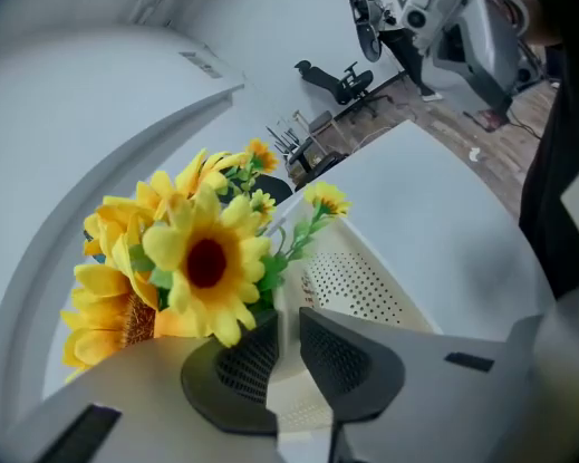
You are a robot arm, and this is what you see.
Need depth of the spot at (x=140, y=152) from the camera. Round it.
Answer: 67 cm
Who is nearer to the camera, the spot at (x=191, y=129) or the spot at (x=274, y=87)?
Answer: The spot at (x=191, y=129)
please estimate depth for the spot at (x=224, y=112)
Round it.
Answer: 152 cm
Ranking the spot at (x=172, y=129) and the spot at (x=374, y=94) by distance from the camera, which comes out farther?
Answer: The spot at (x=374, y=94)
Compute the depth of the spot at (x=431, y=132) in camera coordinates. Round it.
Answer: 114 cm
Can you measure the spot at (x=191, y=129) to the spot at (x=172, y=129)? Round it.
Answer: 18 cm
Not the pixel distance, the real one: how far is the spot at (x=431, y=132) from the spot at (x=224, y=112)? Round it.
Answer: 208 cm
